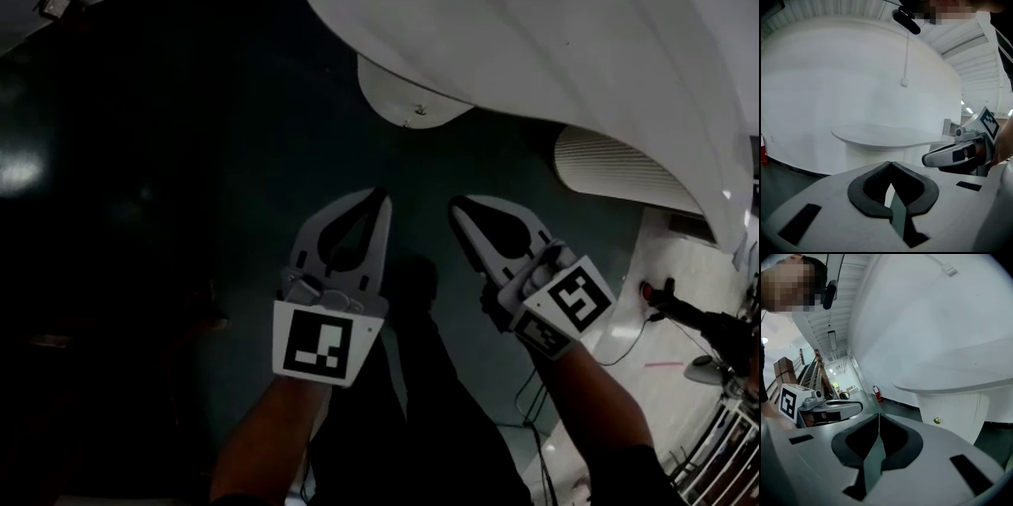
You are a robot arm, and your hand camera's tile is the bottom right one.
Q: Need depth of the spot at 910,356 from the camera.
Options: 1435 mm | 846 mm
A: 846 mm
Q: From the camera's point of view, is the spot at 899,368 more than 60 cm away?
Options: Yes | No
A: Yes
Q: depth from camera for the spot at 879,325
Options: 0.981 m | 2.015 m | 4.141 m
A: 0.981 m
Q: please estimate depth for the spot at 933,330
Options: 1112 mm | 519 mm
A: 519 mm
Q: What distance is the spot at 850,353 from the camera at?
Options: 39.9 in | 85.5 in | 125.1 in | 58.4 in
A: 125.1 in
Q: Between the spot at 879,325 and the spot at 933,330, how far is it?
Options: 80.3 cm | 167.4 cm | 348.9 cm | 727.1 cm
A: 80.3 cm
